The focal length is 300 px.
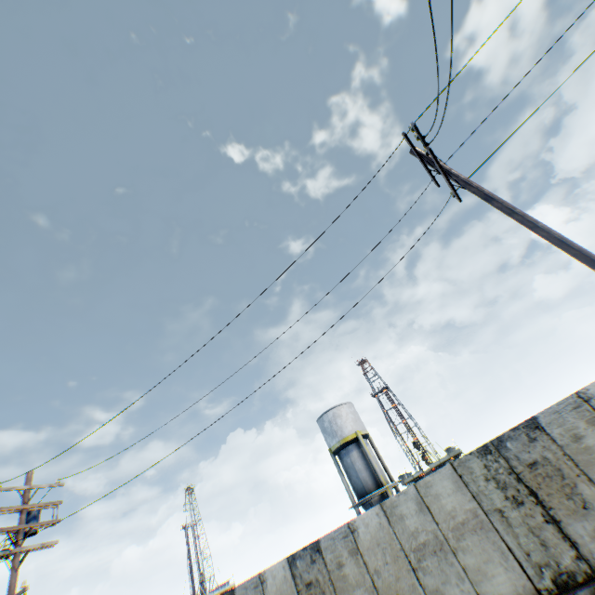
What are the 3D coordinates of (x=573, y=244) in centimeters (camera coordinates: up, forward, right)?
(93, 520, 481)

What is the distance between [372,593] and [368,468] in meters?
19.3

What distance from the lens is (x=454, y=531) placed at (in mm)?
7816

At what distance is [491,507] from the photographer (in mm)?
7629

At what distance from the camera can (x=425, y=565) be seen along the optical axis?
7.84m

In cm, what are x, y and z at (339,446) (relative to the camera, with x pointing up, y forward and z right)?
(-1361, 2714, 386)

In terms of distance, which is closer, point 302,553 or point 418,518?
point 418,518

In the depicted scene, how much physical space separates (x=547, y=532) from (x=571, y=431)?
240cm

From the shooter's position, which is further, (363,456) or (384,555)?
(363,456)

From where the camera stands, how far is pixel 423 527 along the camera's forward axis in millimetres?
8164

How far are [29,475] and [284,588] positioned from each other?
10433 mm

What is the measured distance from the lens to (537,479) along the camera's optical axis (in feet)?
24.3

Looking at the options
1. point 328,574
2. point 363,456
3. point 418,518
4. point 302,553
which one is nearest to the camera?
point 418,518

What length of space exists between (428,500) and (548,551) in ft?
8.48

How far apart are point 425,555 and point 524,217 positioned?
876 centimetres

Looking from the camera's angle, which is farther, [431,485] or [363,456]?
[363,456]

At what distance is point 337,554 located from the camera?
29.4ft

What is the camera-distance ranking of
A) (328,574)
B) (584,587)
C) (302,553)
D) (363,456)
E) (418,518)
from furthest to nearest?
(363,456) → (302,553) → (328,574) → (418,518) → (584,587)

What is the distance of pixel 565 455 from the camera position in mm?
7309

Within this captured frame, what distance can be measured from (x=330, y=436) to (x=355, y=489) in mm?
4602

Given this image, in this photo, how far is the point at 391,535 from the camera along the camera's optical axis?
27.7ft

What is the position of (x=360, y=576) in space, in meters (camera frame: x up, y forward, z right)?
(-7.95, 8.46, 1.78)

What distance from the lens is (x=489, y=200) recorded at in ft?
20.7
